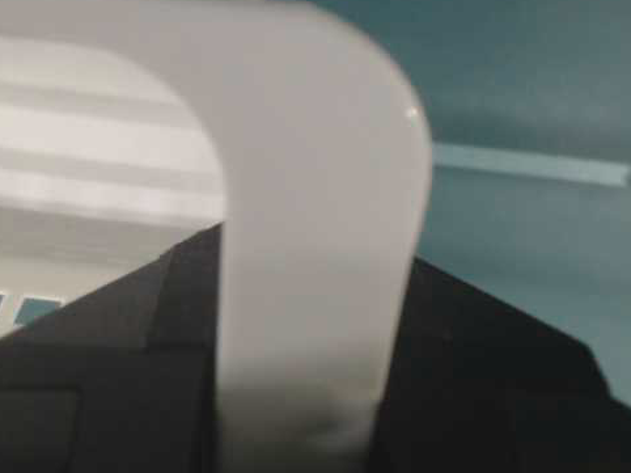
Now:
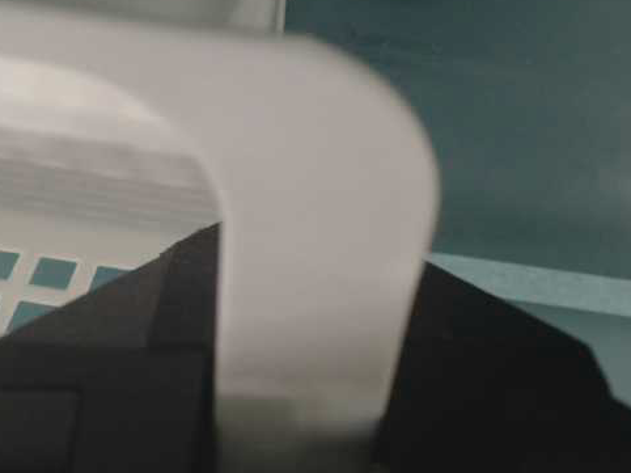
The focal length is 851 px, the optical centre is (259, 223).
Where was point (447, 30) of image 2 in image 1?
[353, 19]
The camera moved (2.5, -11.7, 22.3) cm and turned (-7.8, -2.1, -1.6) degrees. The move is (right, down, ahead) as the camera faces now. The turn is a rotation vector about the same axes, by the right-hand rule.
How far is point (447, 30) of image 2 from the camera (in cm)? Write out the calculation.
Match in image 1: (353, 19)
Lens distortion: small
Corrected for the turn = (353, 19) rotated by (7.8, 2.1, 1.6) degrees = (397, -106)
Disparity in y = -106 − 30 = -136 px
Pixels from centre = -106 − 223 = -329 px
Depth = (focal length × move down − pixels from centre × move ahead) / disparity = (851 × (-11.7) − (-329) × 22.3) / (-136) = (-9956.7 − (-7336.7)) / (-136) = -2620 / (-136) = 19.3 cm
